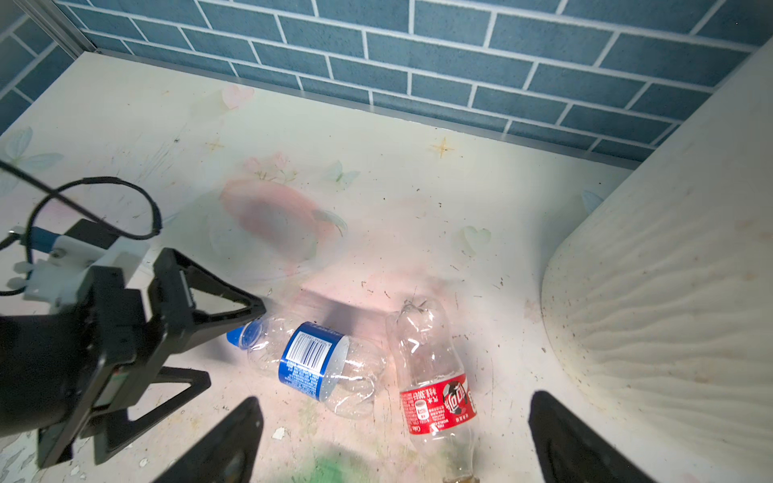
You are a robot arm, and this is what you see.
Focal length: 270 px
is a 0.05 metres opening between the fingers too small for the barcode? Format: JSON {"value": false}
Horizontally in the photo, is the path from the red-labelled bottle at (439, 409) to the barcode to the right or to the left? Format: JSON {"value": "left"}
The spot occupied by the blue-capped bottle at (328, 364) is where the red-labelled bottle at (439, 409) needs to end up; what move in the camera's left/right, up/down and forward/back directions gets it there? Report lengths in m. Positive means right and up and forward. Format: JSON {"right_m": -0.092, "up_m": 0.026, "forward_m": 0.018}
